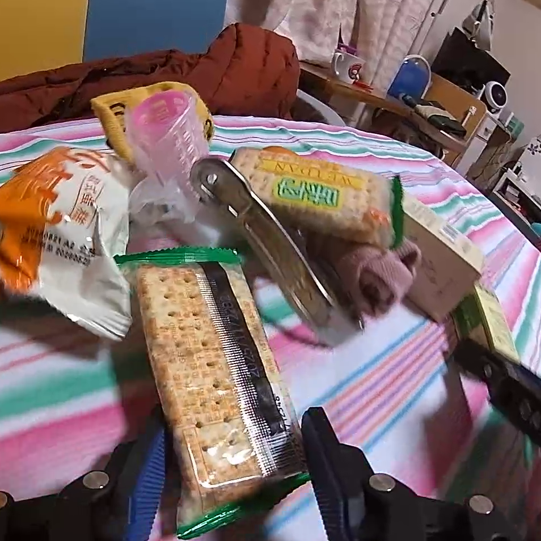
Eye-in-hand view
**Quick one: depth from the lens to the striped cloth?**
105 millimeters

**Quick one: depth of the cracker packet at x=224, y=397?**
109 millimeters

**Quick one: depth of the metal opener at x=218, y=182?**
151 millimeters

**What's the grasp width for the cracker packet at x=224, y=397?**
42 millimeters

